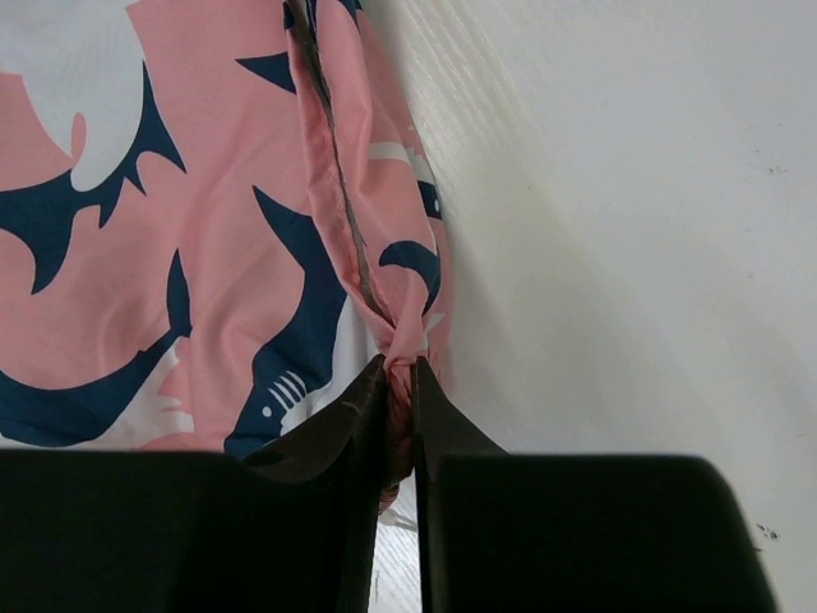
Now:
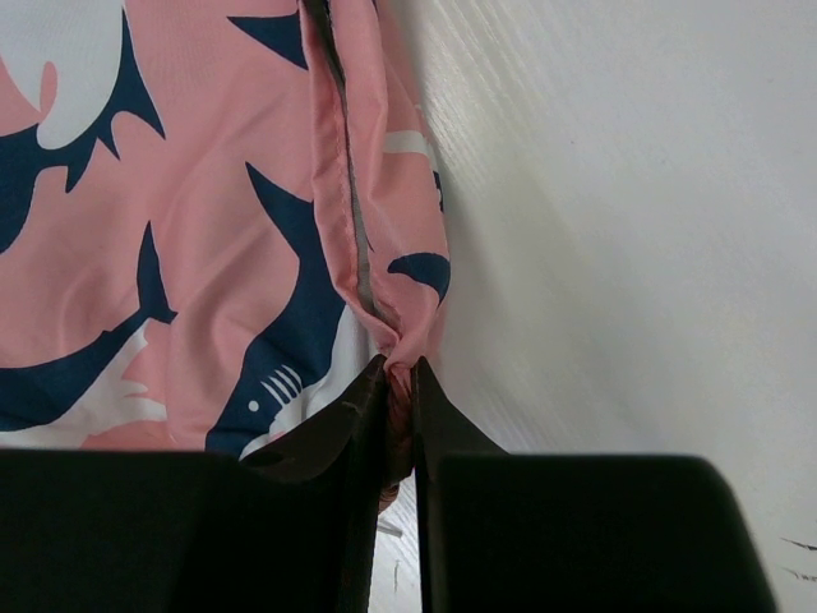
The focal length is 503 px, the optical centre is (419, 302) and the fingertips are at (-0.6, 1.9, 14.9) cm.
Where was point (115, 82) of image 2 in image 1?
[138, 126]
